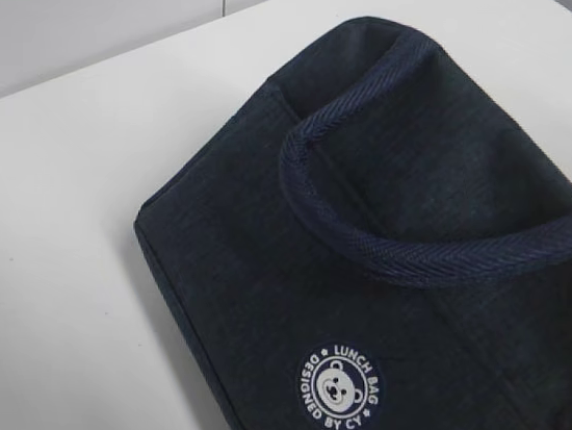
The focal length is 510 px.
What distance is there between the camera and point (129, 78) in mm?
329

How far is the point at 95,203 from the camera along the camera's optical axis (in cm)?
28.1

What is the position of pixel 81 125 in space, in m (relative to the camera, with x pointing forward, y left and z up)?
(0.306, 0.121, 0.053)

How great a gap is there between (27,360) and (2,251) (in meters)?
0.058

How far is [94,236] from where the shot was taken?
0.270 meters

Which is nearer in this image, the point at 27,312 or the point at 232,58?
the point at 27,312

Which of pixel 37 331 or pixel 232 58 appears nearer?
pixel 37 331

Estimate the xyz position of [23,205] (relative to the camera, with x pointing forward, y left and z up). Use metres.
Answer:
(0.274, 0.138, 0.005)

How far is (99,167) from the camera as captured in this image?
0.294 meters

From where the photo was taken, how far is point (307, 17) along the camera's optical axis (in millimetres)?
379

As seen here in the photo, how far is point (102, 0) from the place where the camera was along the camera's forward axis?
32.7 cm

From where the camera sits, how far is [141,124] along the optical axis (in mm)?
313

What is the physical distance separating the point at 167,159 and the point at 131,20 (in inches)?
4.71

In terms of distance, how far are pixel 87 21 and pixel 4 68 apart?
0.191 ft

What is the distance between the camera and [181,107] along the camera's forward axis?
324 millimetres

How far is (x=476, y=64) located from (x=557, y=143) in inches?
3.44

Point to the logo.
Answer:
[341,387]
